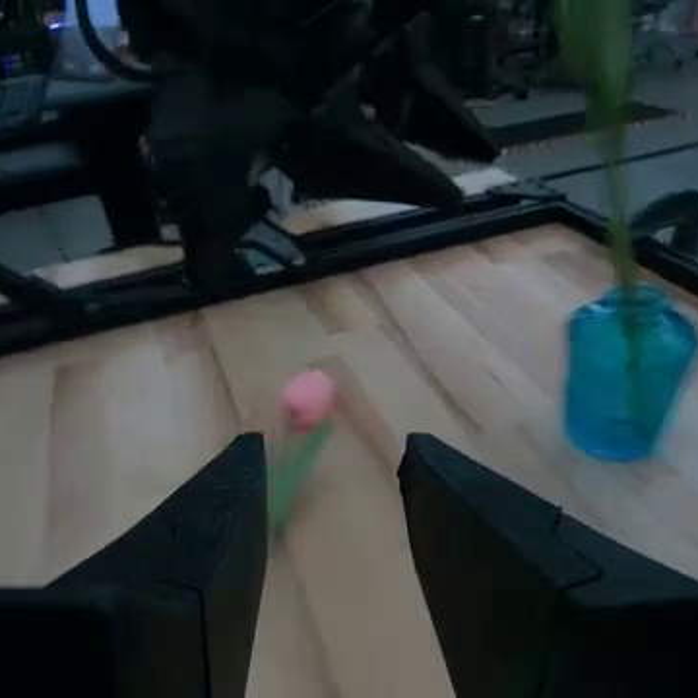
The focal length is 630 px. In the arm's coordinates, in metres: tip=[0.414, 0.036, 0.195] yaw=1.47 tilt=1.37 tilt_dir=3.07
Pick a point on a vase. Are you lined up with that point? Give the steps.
Vase: at (621, 384)
Where the gripper would land if lowered vertically: below the picture
Gap right in the picture ≈ 0.160 m
Gap up in the picture ≈ 0.206 m
Picture right, in the arm's axes = (cos(yaw), sin(yaw)) = (cos(1.47), sin(1.47)) = (0.101, 0.995)
Picture up, in the arm's axes = (-sin(yaw), cos(yaw)) = (-0.995, 0.101)
Move = gap right * picture right + gap up * picture up = 0.160 * (0.101, 0.995) + 0.206 * (-0.995, 0.101) = (-0.189, 0.180) m
Target = tip + move = (0.414, 0.036) + (-0.189, 0.180) = (0.225, 0.216) m
Distance to move = sqrt((-0.189)^2 + 0.180^2) = 0.261 m
Lined up (within 0.02 m)? 0.261 >= 0.02, so no
